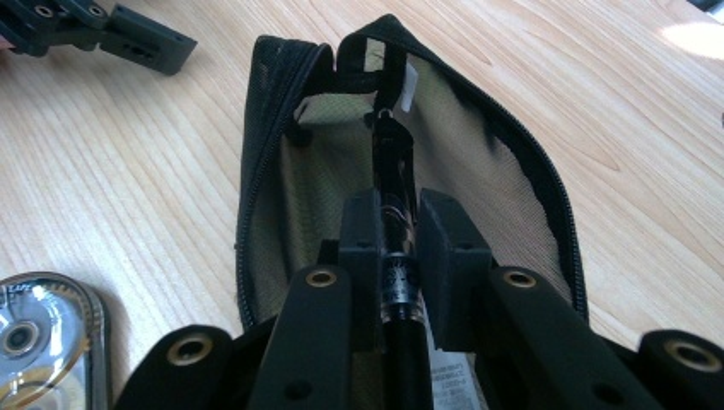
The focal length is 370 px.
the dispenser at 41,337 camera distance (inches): 5.2
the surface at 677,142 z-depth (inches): 8.8
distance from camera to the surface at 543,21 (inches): 10.4
